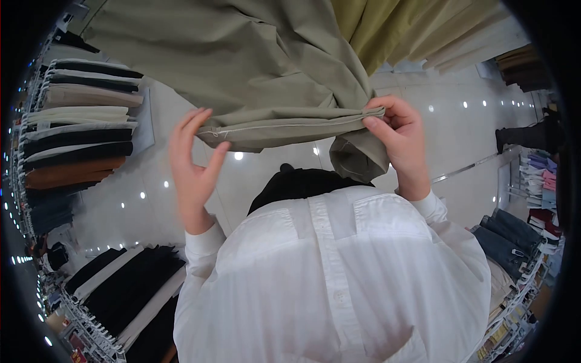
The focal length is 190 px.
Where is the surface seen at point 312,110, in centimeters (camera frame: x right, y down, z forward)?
(2.6, -8.2, 18.3)

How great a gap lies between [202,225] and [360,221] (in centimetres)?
21.8

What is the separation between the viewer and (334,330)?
0.120 m

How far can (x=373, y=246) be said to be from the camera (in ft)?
0.527

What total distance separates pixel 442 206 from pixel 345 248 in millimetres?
251

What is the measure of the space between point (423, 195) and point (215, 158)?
0.300 metres

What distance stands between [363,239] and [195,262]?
0.284m

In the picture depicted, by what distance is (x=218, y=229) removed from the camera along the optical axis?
12.34 inches

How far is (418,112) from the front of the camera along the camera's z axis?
6.44 inches

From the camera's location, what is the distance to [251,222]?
20.5cm

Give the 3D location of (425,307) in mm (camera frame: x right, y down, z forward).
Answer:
(126, 108, 107)

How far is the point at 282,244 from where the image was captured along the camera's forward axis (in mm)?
180

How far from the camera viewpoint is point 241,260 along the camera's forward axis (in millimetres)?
182

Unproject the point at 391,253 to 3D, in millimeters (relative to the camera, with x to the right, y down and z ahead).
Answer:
(99, 62, 151)

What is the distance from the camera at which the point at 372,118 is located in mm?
170

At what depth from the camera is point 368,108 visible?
0.165 m
